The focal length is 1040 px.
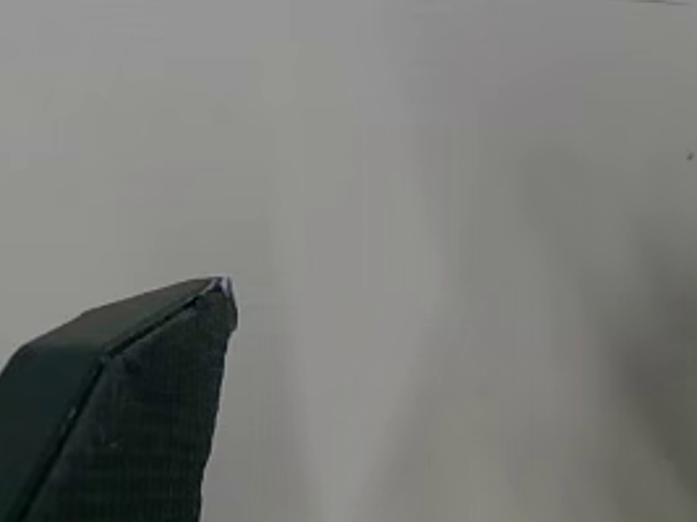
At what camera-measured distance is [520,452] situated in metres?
0.202

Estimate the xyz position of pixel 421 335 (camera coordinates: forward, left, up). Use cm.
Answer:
(21.7, -1.5, -1.5)

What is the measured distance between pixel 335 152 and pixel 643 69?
12.1 centimetres

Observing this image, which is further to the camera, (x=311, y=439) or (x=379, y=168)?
(x=379, y=168)

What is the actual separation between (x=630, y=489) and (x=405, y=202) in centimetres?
8.4

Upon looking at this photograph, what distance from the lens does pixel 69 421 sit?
0.238ft

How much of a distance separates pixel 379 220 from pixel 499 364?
0.146 feet

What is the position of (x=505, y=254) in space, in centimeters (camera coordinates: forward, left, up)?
(23.9, -3.7, 0.2)

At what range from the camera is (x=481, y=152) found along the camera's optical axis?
263 mm

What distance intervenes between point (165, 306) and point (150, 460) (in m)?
0.015

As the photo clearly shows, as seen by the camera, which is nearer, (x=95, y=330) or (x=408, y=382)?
(x=95, y=330)

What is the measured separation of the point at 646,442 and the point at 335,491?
6.9cm

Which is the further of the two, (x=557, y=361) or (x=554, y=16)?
(x=554, y=16)

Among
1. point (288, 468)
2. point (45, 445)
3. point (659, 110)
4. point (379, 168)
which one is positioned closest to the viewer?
point (45, 445)

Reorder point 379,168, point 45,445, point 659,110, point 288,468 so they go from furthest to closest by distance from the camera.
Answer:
point 659,110, point 379,168, point 288,468, point 45,445

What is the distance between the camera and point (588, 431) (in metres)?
0.210

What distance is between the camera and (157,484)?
0.084 metres

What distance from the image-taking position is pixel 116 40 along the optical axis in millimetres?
257

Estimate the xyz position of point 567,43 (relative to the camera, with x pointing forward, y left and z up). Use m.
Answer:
(0.313, -0.068, 0.068)

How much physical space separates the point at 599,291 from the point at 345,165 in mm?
67

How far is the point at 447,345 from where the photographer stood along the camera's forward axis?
216 millimetres

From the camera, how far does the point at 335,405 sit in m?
0.199

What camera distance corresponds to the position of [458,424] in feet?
0.665
